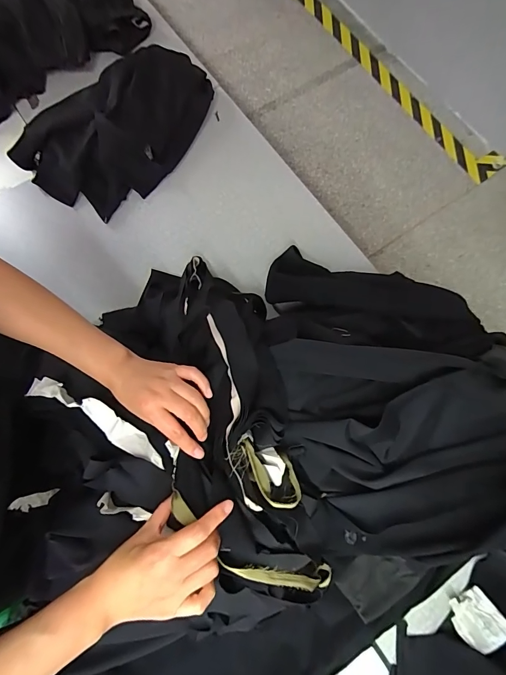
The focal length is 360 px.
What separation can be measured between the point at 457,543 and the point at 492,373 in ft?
0.799

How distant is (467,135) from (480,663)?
6.411 feet

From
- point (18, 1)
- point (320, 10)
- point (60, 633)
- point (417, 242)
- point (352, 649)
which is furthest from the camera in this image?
point (320, 10)

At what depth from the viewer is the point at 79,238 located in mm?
685

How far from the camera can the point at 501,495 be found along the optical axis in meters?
0.512

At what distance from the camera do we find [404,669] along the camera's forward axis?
52.0cm

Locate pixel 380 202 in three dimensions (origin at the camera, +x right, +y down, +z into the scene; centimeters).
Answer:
(56.3, -60.0, 161.6)

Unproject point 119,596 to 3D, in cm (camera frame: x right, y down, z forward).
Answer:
(-13.1, 25.4, 35.7)

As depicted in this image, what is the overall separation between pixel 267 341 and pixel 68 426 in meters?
0.293

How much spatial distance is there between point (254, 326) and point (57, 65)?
2.258 feet

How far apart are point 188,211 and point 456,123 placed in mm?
1663

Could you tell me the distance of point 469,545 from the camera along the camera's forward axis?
49.4cm

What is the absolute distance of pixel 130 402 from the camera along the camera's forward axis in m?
0.432

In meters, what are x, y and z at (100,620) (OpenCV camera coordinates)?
(-0.149, 0.275, 0.353)

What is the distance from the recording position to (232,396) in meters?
0.449

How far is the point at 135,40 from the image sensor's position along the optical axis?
31.14 inches

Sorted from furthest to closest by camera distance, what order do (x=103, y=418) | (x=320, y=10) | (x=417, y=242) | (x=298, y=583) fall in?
1. (x=320, y=10)
2. (x=417, y=242)
3. (x=103, y=418)
4. (x=298, y=583)

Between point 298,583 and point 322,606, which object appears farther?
point 322,606

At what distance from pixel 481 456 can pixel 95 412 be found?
1.803 feet

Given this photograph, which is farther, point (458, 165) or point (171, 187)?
point (458, 165)

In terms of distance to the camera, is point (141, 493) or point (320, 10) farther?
point (320, 10)

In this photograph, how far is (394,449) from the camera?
0.476 meters

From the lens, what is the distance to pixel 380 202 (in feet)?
5.309
